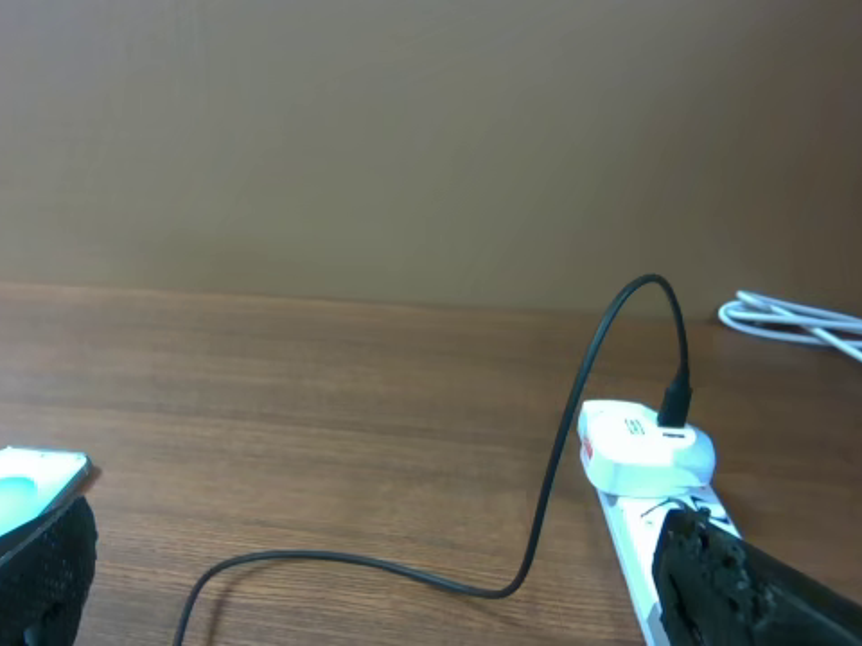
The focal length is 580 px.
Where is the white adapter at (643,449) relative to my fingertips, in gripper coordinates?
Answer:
15.0cm right / 13.2cm down / 19.9cm forward
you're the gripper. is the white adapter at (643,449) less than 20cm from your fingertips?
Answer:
No
